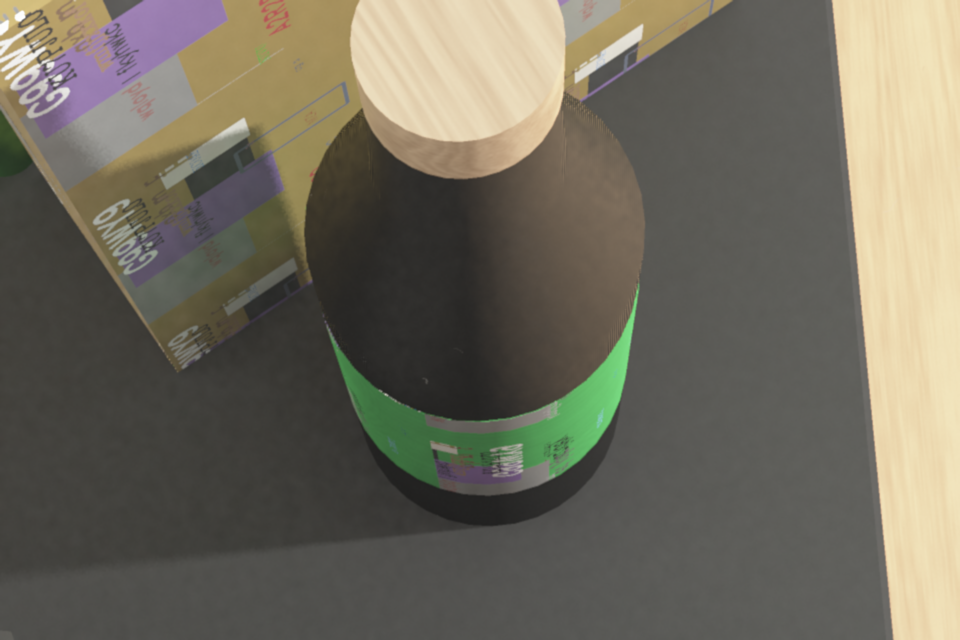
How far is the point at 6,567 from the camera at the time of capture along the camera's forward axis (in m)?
0.56

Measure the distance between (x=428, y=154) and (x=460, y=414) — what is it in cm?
10.4

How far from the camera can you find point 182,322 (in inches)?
21.34

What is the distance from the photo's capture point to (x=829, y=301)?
22.59 inches

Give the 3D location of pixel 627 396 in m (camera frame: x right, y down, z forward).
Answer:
(0.034, 0.018, 0.569)

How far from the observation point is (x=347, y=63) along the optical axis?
0.47m

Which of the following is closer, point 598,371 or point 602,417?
point 598,371

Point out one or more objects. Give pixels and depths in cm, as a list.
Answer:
- bottle [476, 258]: 39.5 cm

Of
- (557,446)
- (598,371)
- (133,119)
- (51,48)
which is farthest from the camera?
(557,446)

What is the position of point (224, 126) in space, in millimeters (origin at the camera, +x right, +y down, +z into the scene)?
(-47, -36, 456)

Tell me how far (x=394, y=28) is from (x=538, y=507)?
22.2 centimetres

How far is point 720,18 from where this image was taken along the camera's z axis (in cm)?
59.1

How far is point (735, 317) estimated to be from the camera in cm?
57.3

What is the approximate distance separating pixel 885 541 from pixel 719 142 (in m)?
0.63

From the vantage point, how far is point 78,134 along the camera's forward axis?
0.42 metres

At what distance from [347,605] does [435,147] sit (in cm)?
23.2

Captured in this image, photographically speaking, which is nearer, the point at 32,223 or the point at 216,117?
the point at 216,117

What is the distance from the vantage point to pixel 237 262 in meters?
0.53
